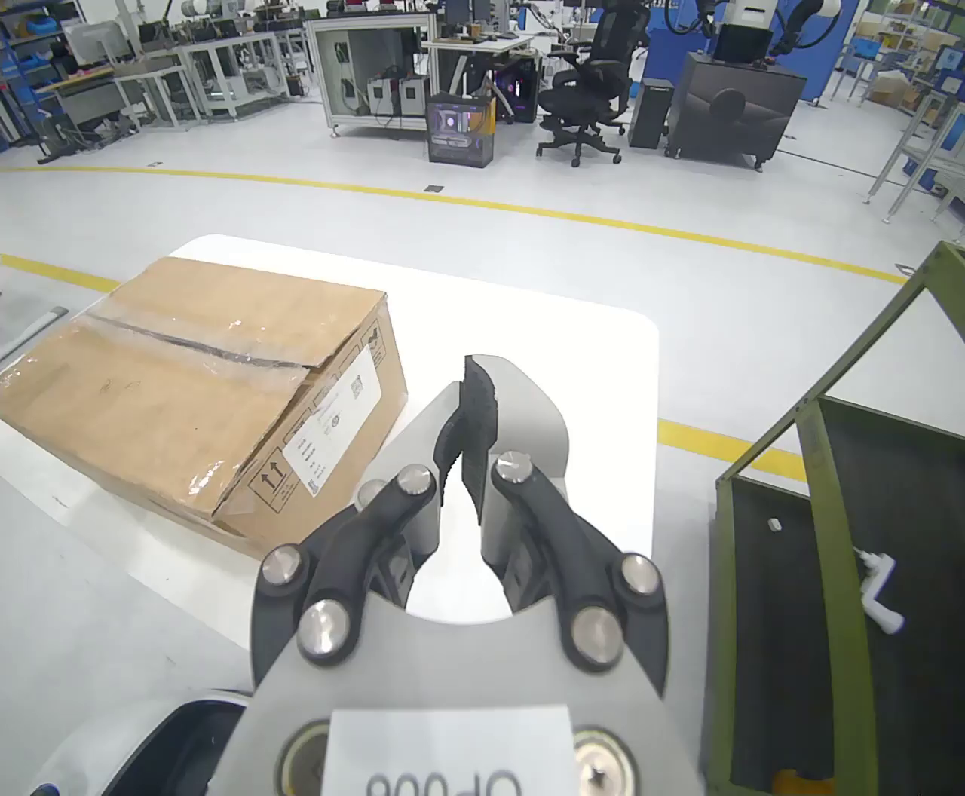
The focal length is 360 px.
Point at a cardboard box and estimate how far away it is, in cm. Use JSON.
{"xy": [226, 399], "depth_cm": 27.7}
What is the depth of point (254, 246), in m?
0.76
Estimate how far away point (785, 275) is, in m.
1.76
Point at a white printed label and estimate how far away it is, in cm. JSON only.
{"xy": [326, 435], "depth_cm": 32.4}
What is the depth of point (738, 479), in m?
0.89
